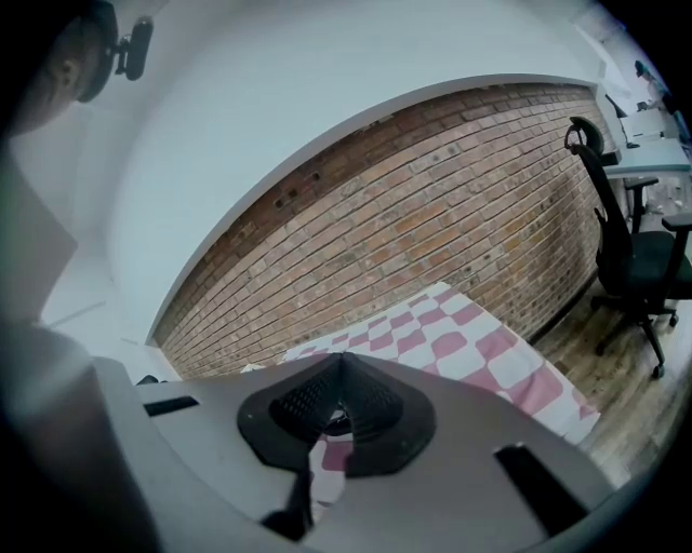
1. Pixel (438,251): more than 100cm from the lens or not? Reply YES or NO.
NO
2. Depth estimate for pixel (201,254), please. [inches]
Roughly 26.2in.
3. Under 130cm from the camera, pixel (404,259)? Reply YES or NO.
YES
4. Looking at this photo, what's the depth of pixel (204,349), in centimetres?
Maybe 95.8cm.
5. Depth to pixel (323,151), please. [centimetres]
Somewhere near 56.5cm.
